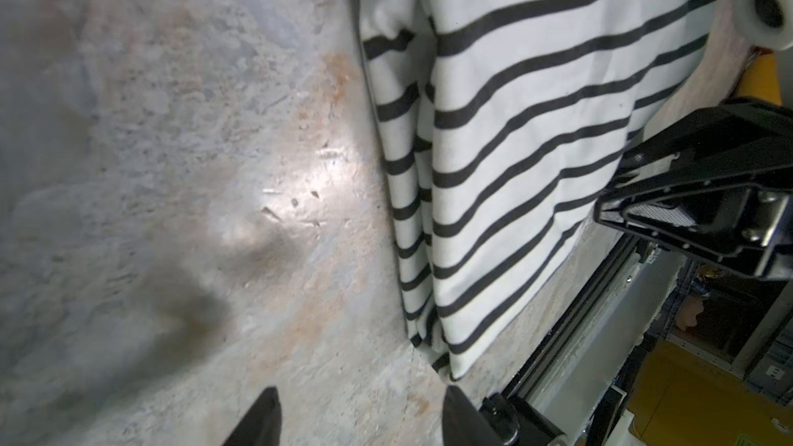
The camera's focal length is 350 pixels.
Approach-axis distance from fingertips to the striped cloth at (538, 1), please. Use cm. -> About 5 cm.
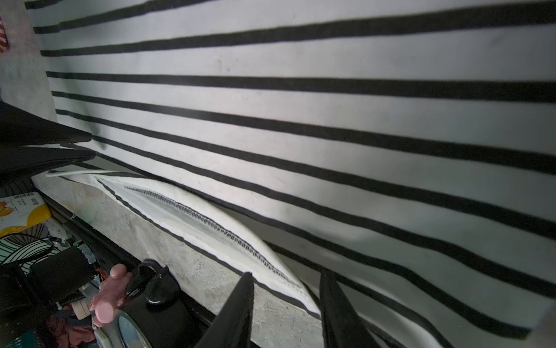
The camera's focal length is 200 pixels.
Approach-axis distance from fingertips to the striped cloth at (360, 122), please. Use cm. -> About 2 cm.
